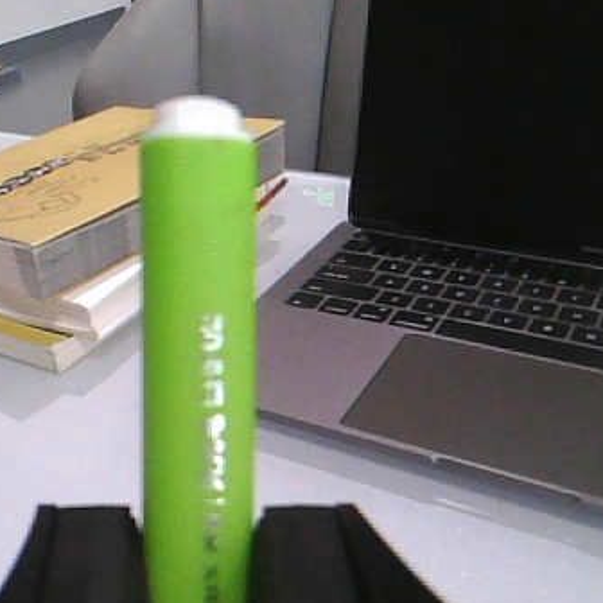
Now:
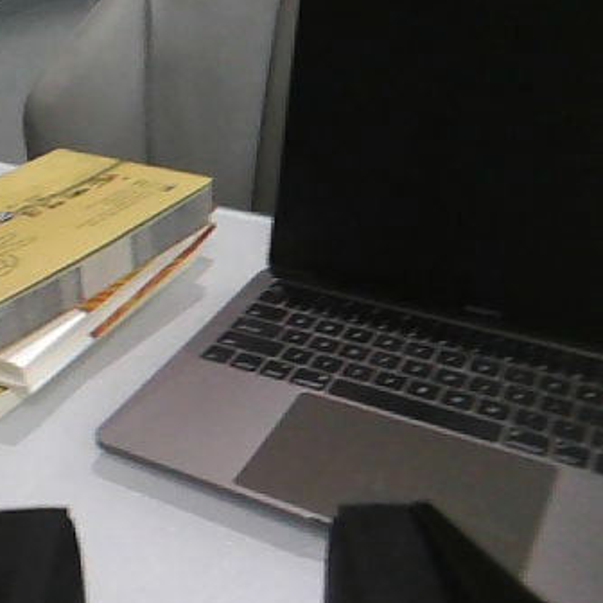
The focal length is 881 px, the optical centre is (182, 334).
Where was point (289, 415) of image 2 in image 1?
[396, 356]
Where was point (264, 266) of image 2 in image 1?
[344, 218]
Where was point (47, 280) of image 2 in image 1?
[112, 215]
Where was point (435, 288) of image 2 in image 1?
[547, 226]
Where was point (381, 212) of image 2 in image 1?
[483, 143]
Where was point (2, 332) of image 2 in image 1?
[65, 271]
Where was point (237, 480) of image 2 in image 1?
[344, 420]
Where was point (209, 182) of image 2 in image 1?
[281, 125]
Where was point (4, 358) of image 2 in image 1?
[68, 299]
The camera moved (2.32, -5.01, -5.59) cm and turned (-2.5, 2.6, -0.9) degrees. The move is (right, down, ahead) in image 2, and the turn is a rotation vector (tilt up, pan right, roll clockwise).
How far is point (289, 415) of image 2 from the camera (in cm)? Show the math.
Same point in image 1: (396, 356)
Lens distortion: small
Corrected for the turn = (396, 356) rotated by (2.5, -2.6, 0.9) degrees = (354, 321)
Disparity in y = 321 - 415 = -94 px
Pixels from centre = 321 - 334 = -13 px
Depth = (focal length * move down - pixels from centre * move ahead) / disparity = (881 * (-5.01) - (-13) * (-5.59)) / (-94) = (-4413.81 - 72.67) / (-94) = -4486.48 / (-94) = 47.7 cm
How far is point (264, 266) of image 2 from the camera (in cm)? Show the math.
Same point in image 1: (344, 218)
Lens distortion: small
Corrected for the turn = (344, 218) rotated by (2.5, -2.6, 0.9) degrees = (306, 182)
Disparity in y = 182 - 266 = -84 px
Pixels from centre = 182 - 334 = -152 px
Depth = (focal length * move down - pixels from centre * move ahead) / disparity = (881 * (-5.01) - (-152) * (-5.59)) / (-84) = (-4413.81 - 849.68) / (-84) = -5263.49 / (-84) = 62.7 cm
